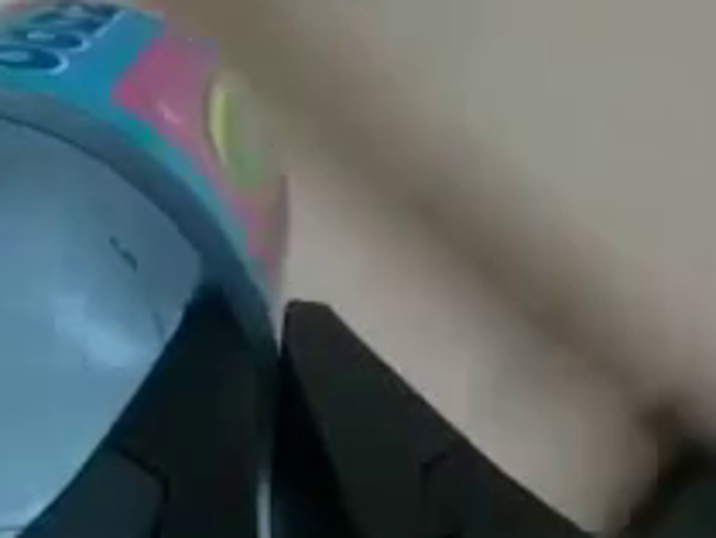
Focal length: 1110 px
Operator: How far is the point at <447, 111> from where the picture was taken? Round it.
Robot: 28cm
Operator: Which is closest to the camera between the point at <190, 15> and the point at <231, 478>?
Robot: the point at <231, 478>
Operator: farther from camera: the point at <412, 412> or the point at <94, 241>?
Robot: the point at <94, 241>
